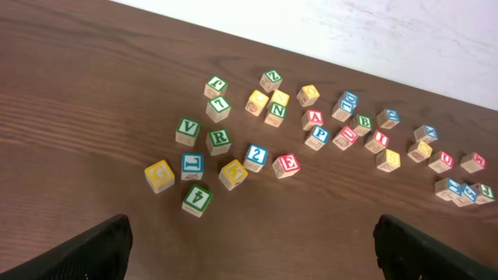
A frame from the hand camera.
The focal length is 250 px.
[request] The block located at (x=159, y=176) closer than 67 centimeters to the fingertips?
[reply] yes
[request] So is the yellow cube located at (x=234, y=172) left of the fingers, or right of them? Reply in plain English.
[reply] Left for the yellow cube located at (x=234, y=172).
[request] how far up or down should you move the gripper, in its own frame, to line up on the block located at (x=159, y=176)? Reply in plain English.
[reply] The TCP, moving up or down in the gripper's own frame to center on the block located at (x=159, y=176), needs to go 12.2 centimeters down.
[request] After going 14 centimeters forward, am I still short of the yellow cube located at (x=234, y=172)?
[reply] yes
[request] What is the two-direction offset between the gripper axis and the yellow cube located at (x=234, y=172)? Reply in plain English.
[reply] Move 2.4 centimeters to the left and 13.5 centimeters down.
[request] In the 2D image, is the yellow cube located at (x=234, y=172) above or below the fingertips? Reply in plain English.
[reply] In the 2D image, the yellow cube located at (x=234, y=172) is above the fingertips.
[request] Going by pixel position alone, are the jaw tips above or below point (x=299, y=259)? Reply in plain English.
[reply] The jaw tips appear above point (x=299, y=259) in the camera image.
